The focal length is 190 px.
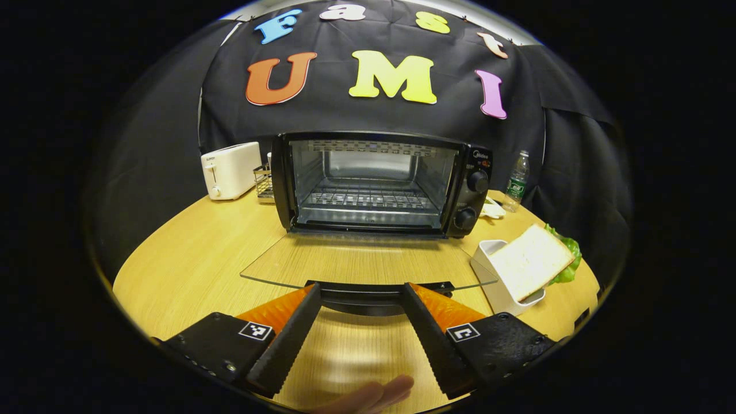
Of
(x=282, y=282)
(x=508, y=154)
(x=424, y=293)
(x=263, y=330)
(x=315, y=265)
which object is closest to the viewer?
(x=263, y=330)

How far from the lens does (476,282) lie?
0.212 meters

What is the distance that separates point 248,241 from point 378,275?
0.235 meters

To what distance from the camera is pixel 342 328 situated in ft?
0.523

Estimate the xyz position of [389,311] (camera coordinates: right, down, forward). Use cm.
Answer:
(2.2, 10.6, 14.4)

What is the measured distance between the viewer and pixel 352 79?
49.8 centimetres

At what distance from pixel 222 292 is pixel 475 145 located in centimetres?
42.6

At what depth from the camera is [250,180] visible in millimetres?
481

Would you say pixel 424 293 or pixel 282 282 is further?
pixel 282 282

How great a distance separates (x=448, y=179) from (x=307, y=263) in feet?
0.820

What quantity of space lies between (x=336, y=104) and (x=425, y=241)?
1.880 ft

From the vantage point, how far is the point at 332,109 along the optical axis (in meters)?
0.545

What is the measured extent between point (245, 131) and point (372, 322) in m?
0.782

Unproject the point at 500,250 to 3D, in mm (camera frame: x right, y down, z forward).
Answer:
(196, 67, 208)

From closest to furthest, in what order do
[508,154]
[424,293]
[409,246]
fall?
[424,293], [409,246], [508,154]

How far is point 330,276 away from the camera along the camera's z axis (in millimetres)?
230

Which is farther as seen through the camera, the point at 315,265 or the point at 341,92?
the point at 341,92

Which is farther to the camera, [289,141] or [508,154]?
[508,154]

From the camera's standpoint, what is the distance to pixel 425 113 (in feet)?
1.833

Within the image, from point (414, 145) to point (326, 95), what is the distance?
0.517 meters

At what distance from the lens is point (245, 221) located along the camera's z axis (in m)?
0.334

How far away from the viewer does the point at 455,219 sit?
0.871 ft

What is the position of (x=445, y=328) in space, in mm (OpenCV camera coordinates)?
(43, 72, 73)
